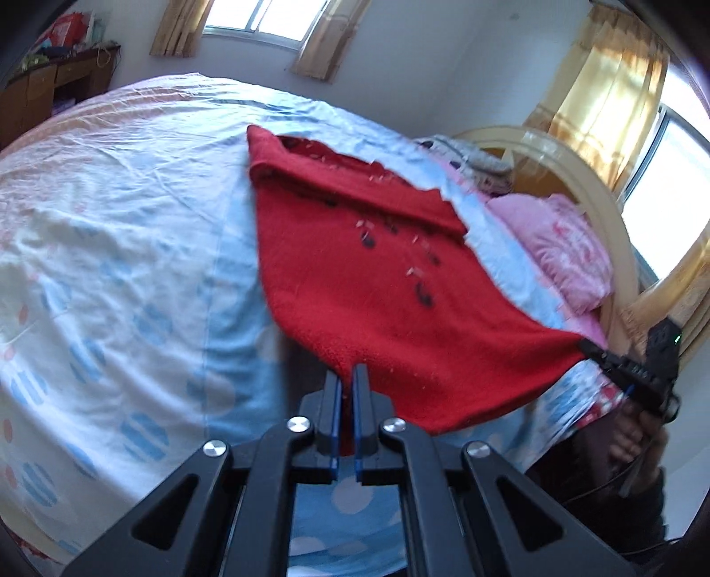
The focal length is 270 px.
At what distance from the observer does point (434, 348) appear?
0.235 meters

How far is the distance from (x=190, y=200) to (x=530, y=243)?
964mm

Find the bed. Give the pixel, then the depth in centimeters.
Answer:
(133, 248), 16.1 centimeters

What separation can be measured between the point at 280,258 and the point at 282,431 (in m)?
0.165

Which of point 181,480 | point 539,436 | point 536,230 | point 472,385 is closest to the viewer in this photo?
point 181,480

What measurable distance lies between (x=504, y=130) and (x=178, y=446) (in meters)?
1.930

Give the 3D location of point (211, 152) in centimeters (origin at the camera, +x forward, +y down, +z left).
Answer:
(30.8, -21.3, 19.2)

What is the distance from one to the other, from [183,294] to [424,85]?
2.554 meters

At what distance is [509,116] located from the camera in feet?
3.954

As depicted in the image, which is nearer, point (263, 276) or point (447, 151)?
point (263, 276)

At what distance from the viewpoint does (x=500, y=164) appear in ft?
3.960

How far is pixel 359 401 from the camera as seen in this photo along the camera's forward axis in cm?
9.3

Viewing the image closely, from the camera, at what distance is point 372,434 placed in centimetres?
7.4

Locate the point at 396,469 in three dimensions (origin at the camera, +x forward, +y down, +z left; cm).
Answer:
(6.4, 4.6, -1.4)

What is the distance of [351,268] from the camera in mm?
250

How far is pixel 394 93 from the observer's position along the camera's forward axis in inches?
68.92

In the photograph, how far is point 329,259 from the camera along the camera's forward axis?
0.244 meters

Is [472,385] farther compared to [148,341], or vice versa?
[472,385]
